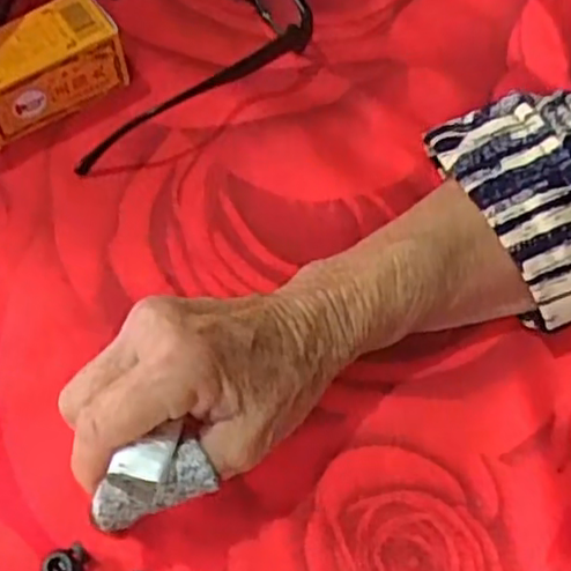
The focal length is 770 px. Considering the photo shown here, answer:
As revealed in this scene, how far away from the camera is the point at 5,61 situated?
0.372 m

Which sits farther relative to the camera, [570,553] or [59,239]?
[59,239]

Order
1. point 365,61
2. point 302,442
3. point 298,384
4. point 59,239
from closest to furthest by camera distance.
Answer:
point 298,384, point 302,442, point 59,239, point 365,61

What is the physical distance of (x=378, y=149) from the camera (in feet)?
1.259

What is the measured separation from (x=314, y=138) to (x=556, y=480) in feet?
0.630

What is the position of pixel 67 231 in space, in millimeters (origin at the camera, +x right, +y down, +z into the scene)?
(-108, -27, 375)

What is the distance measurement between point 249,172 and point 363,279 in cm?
10.7

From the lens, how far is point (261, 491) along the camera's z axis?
0.316 m

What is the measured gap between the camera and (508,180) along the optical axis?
0.323m

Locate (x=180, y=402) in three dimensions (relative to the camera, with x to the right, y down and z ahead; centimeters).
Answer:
(-3.6, 4.1, 26.7)

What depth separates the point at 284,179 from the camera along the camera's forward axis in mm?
384

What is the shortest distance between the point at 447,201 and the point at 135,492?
0.572ft

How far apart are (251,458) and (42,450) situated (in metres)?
0.099

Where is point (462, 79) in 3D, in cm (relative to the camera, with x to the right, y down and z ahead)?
(9.3, -10.8, 41.2)

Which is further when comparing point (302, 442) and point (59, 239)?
point (59, 239)

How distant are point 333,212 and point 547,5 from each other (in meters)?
0.171

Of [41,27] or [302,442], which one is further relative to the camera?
[41,27]

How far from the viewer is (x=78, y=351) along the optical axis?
33.9 centimetres

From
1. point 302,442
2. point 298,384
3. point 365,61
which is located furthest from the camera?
point 365,61

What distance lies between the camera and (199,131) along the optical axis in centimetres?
39.6

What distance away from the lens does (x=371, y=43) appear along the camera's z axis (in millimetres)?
424

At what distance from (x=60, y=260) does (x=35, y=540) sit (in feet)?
0.427

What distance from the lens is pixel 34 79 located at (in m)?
0.376
